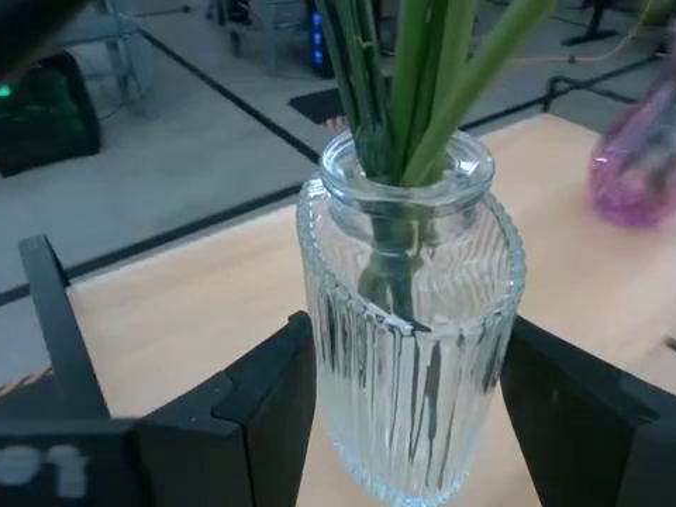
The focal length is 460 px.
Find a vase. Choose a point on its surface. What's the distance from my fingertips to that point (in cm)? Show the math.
Where the fingertips would meet: at (412, 337), depth ≈ 11.0 cm
Vase: at (413, 293), depth ≈ 9.3 cm
Forward = object depth − fingertip depth = 9.3 − 11.0 = -1.7 cm
Right of the fingertips ≈ -0.1 cm
Down from the fingertips ≈ -1.2 cm
Straight-line distance = √(forward² + right² + down²) = √((-1.7)² + (-0.1)² + (-1.2)²) = 2.1 cm
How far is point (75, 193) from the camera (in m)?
2.133
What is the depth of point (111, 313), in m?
0.221
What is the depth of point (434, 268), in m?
0.094
